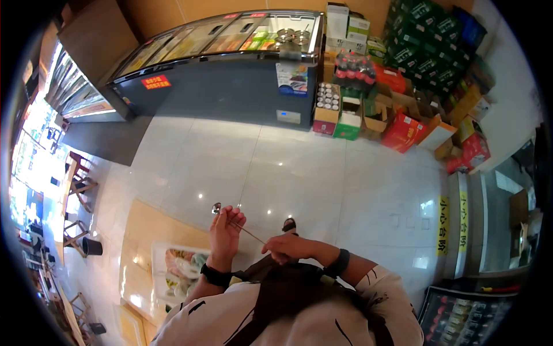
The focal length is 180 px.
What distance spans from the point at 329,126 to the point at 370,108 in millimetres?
413

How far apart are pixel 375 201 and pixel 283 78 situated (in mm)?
1212

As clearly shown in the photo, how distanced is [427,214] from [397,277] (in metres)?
1.69

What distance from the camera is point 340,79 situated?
1.41 meters

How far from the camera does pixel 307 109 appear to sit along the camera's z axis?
4.387ft

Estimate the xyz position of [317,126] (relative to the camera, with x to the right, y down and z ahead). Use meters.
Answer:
(0.363, -0.370, 1.573)

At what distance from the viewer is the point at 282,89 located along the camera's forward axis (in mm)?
1198

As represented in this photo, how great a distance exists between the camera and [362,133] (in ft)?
4.74

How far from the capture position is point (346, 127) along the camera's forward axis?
1.42 m

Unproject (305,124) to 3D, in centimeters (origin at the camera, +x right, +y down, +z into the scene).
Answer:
(24.9, -38.8, 156.5)

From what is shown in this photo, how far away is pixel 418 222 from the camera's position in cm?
127.6

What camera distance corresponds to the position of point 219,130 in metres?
1.64

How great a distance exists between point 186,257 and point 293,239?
58.6 cm

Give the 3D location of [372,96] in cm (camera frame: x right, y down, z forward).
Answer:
(81.9, -61.5, 130.0)

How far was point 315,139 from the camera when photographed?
1693mm

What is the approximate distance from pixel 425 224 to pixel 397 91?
1395mm

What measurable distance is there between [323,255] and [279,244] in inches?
4.35

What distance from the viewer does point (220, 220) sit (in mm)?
391
